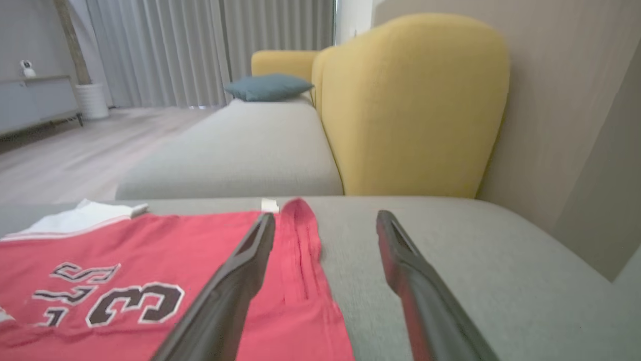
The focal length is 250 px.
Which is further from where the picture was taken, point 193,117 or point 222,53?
point 222,53

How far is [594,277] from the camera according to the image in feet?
0.92

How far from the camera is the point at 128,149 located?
1866 mm

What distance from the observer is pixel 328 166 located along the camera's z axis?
0.70 metres

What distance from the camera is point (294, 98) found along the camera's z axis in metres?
1.75

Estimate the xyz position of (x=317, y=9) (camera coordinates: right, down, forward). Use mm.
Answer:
(-38, -2104, 3246)

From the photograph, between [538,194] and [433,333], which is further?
[538,194]

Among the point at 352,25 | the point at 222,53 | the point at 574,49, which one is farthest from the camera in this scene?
the point at 222,53

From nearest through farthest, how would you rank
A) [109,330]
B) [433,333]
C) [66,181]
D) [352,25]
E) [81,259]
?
[433,333] < [109,330] < [81,259] < [66,181] < [352,25]

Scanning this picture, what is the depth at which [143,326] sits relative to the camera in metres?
0.20

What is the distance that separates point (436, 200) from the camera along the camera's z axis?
470 mm

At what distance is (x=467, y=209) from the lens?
43.0cm

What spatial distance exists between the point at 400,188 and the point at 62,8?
148.04 inches

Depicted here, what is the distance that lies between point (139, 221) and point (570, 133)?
2.189 feet

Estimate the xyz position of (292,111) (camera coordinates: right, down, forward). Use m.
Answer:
(-0.140, -0.339, 1.282)

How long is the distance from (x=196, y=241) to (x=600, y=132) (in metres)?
0.59

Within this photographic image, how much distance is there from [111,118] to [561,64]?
3746 mm

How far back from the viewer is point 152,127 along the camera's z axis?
250.5cm

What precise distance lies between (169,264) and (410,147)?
0.46 meters

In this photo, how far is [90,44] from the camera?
10.038 feet

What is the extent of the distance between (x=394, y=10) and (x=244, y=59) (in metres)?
2.67

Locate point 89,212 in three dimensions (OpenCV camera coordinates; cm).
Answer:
(-36.3, 5.0, 38.7)

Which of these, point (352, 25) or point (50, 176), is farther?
point (352, 25)
